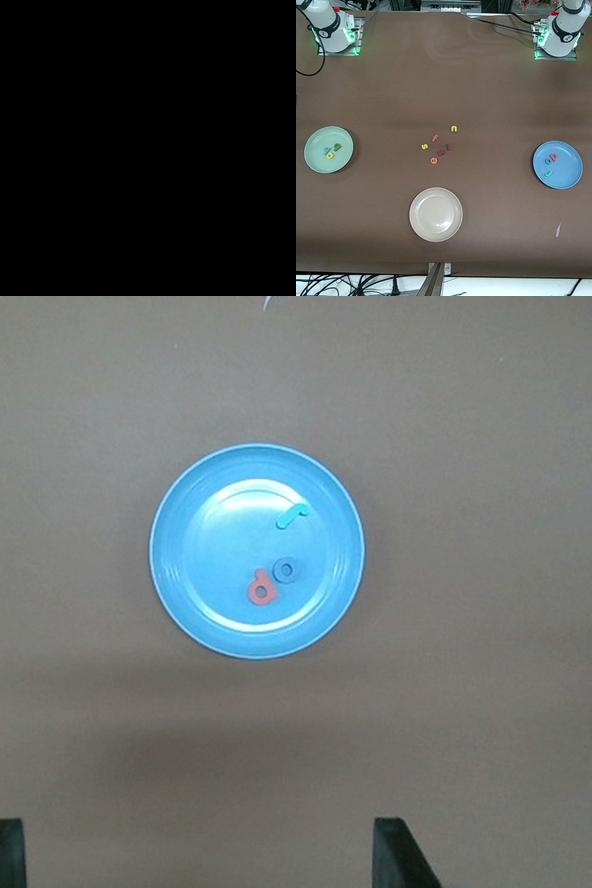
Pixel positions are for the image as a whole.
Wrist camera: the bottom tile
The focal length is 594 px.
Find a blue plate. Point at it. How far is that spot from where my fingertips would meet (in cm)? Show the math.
Where the fingertips would meet: at (201, 831), depth ≈ 16.4 cm
Blue plate: at (203, 556), depth ≈ 56.1 cm
Forward = object depth − fingertip depth = 56.1 − 16.4 = 39.7 cm
Right of the fingertips ≈ -2.2 cm
Down from the fingertips ≈ -11.1 cm
Distance = √(forward² + right² + down²) = √(39.7² + (-2.2)² + (-11.1)²) = 41.3 cm
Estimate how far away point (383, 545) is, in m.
0.57
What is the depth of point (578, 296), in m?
0.56
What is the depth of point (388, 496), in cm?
56.9
